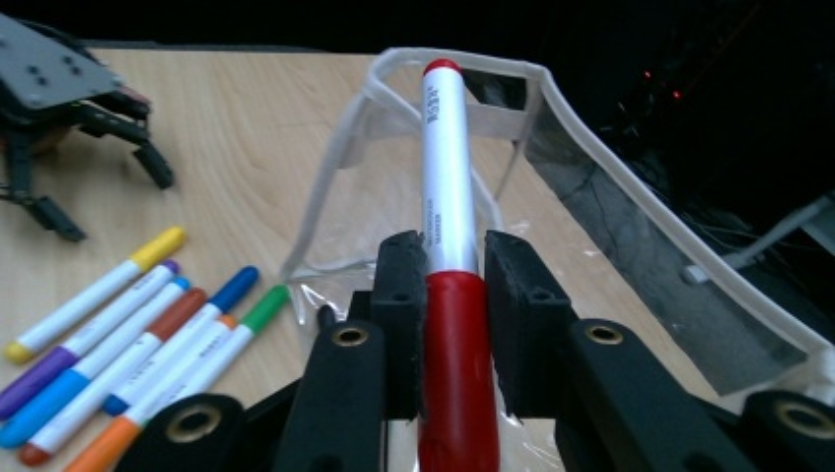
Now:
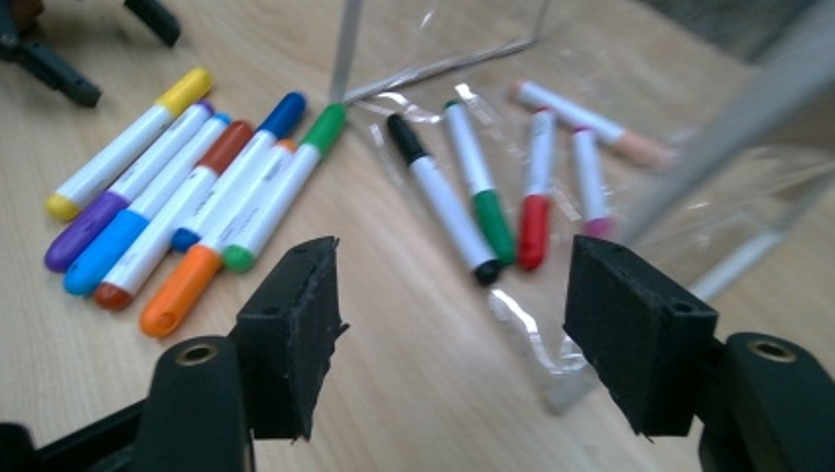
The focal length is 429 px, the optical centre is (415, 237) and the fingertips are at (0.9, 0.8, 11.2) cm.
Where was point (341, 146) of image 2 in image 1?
[276, 325]
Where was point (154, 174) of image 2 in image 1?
[107, 333]
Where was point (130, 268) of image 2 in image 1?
[57, 431]
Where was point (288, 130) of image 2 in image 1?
[235, 303]
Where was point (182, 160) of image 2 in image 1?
[134, 323]
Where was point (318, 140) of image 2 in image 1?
[253, 322]
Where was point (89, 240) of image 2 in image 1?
[31, 395]
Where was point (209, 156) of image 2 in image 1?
[159, 323]
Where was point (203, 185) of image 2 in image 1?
[146, 353]
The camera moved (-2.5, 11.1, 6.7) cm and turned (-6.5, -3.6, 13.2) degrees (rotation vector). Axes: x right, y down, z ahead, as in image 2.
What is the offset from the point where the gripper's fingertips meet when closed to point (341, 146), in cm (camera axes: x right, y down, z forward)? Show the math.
Same point in image 1: (276, 325)
Lens distortion: small
Corrected for the turn = (276, 325) rotated by (6.5, 3.6, -13.2) degrees = (325, 300)
Shift in y = 300 - 146 = 154 px
Pixels from centre = 300 - 237 = 63 px
Depth = (focal length * move down - pixels from centre * move ahead) / shift = (429 * 11.1 - 63 * 6.7) / 154 = (4761.9 - 422.1) / 154 = 4339.8 / 154 = 28.2 cm
Right of the camera = (x - centre x) * depth / focal length = (341 - 415) * 28.2 / 429 = -4.9 cm
Down from the camera = (y - centre y) * depth / focal length = (146 - 237) * 28.2 / 429 = -6.0 cm
Offset = (right, down, depth) - fingertips = (-4.9, -6.0, 28.2) - (0.9, 0.8, 11.2) = (-5.8, -6.8, 17.0) cm
Would closing now pinch that exact spot? no
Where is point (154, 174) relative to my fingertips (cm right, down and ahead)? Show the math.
Same point in image 1: (107, 333)
Lens distortion: small
Corrected for the turn = (107, 333) rotated by (6.5, 3.6, -13.2) degrees = (176, 341)
Shift in y = 341 - 174 = 167 px
Pixels from centre = 341 - 237 = 104 px
Depth = (focal length * move down - pixels from centre * move ahead) / shift = (429 * 11.1 - 104 * 6.7) / 167 = (4761.9 - 696.8) / 167 = 4065.1 / 167 = 24.3 cm
Right of the camera: about -14.9 cm
Down from the camera: about -3.7 cm
Offset = (right, down, depth) - fingertips = (-14.9, -3.7, 24.3) - (0.9, 0.8, 11.2) = (-15.8, -4.5, 13.1) cm
Would closing now pinch that exact spot? no
